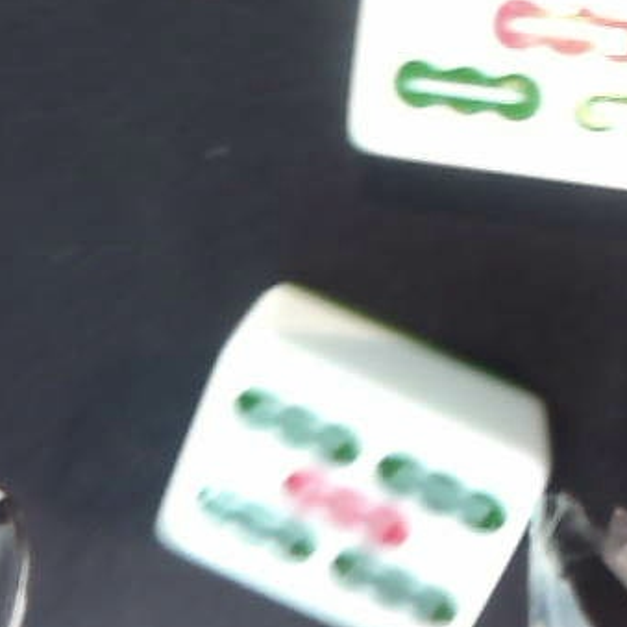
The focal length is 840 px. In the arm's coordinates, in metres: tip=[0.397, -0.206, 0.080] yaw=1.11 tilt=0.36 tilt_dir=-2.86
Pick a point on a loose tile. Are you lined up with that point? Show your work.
Loose tile: pixel (354, 479)
Where the gripper would land: (313, 462)
Gap right in the picture: about 0.005 m
Gap up in the picture: about -0.002 m
Picture right, in the arm's axes = (cos(yaw), sin(yaw)) = (cos(1.11), sin(1.11)) = (0.445, 0.896)
Picture up, in the arm's axes = (-sin(yaw), cos(yaw)) = (-0.896, 0.445)
Move = gap right * picture right + gap up * picture up = 0.005 * (0.445, 0.896) + (-0.002) * (-0.896, 0.445) = (0.004, 0.004) m
Goal = tip + move = (0.397, -0.206) + (0.004, 0.004) = (0.401, -0.202) m
Distance to move = sqrt(0.004^2 + 0.004^2) = 0.006 m
Lined up (within 0.02 m)? 0.006 < 0.02, so yes
